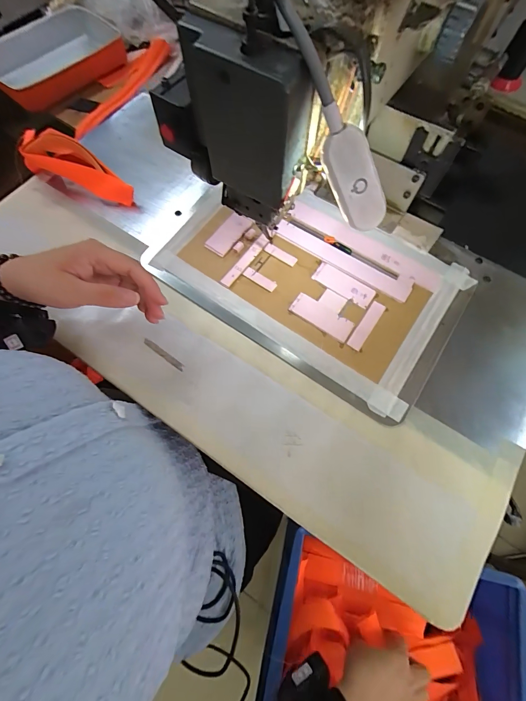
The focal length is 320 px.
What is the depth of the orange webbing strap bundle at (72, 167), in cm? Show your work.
Opposite edges: (19, 144), (133, 189)
Real span ≈ 17.3 cm
Span in pixels = sqrt((133 - 19)^2 + (189 - 144)^2) = 123 px
Distance = focal length * real span / span in pixels = 320 * 17.3 / 123 = 45.0 cm
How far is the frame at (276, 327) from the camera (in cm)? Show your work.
Opposite edges: (149, 247), (419, 392)
Real span ≈ 40.6 cm
Span in pixels = sqrt((419 - 149)^2 + (392 - 247)^2) = 306 px
Distance = focal length * real span / span in pixels = 320 * 40.6 / 306 = 42.5 cm
